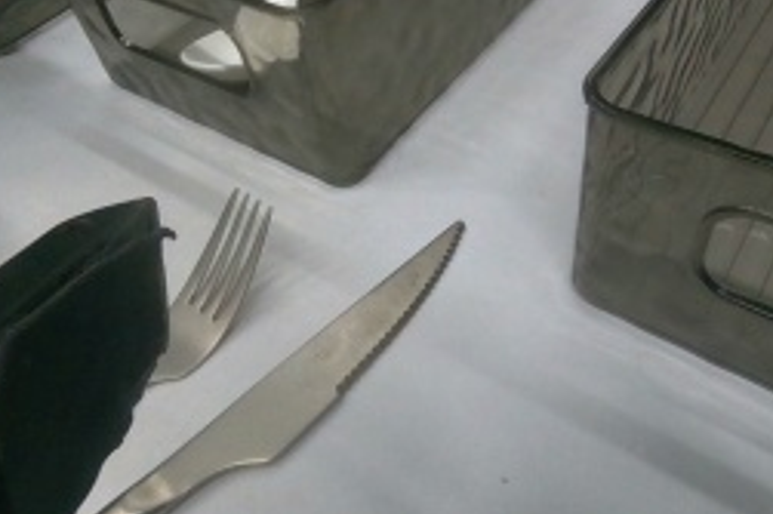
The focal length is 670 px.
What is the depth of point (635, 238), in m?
0.169
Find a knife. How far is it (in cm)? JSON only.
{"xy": [247, 438], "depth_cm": 18.4}
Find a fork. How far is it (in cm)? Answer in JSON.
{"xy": [201, 312], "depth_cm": 21.2}
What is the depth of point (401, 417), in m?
0.185
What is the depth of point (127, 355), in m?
0.079
